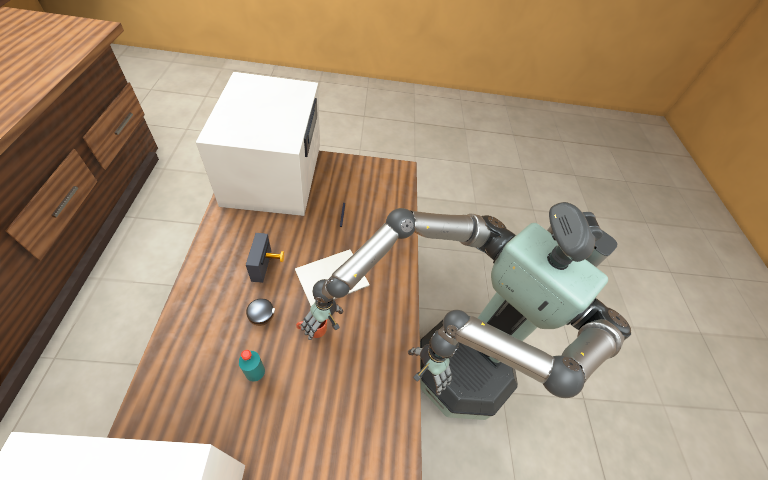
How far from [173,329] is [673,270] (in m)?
3.399

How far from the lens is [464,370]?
1979 millimetres

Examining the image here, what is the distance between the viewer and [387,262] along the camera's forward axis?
167.6 centimetres

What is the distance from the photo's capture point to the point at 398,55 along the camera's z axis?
383.3 cm

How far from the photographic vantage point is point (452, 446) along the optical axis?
1.987 m

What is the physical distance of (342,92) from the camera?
3.814 metres

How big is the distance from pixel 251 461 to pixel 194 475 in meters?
0.427

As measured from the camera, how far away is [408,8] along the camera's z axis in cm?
347.8

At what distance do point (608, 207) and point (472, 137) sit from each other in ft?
4.462

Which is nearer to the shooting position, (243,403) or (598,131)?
(243,403)

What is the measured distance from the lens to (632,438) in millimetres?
2118

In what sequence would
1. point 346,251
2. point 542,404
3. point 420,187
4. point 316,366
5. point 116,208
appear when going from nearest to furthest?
point 316,366 → point 346,251 → point 542,404 → point 116,208 → point 420,187

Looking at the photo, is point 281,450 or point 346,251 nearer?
point 281,450

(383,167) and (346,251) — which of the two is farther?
(383,167)

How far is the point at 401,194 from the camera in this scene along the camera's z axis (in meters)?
1.938

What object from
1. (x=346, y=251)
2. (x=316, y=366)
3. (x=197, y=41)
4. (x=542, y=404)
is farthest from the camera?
(x=197, y=41)

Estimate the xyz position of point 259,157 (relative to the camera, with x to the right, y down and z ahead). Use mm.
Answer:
(-501, -332, 1498)

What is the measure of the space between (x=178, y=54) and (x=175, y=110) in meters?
0.972

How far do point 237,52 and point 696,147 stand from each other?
482.5cm

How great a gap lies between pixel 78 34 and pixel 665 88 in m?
5.170

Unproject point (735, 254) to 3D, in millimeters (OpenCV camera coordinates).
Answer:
(2912, 120, 3085)

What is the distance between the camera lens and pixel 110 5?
3.563m

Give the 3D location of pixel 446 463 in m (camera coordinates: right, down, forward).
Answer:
(0.325, 1.162, 1.936)
